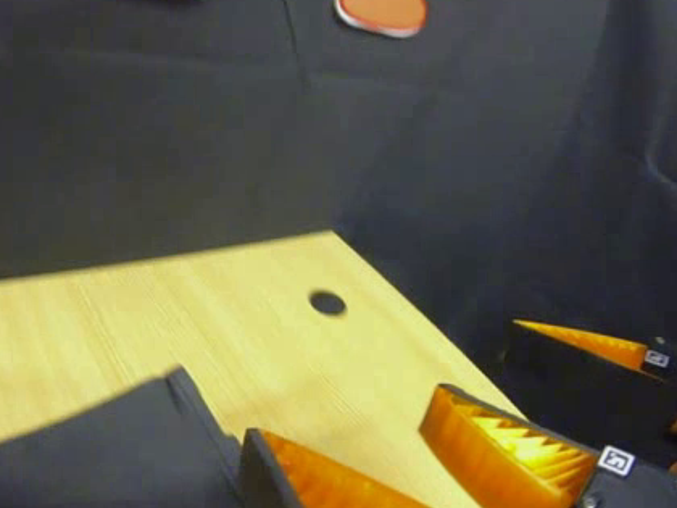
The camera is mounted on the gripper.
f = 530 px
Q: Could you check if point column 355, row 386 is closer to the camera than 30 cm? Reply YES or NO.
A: NO
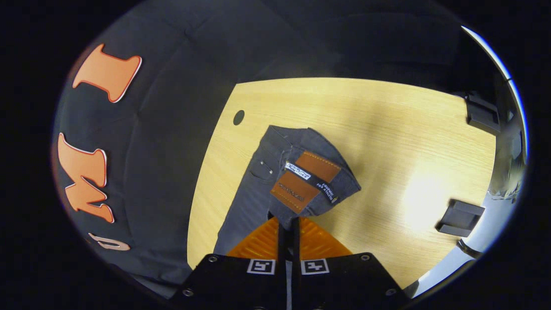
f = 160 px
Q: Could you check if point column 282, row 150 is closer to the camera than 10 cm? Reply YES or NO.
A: NO
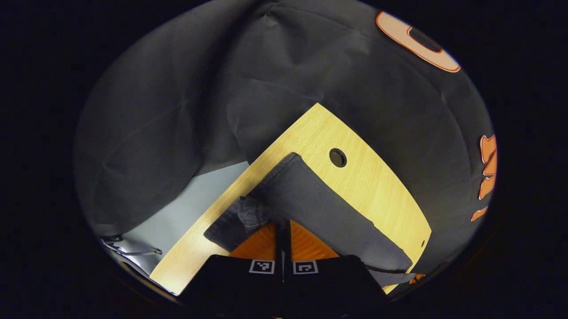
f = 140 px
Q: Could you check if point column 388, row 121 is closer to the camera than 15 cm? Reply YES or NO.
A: NO
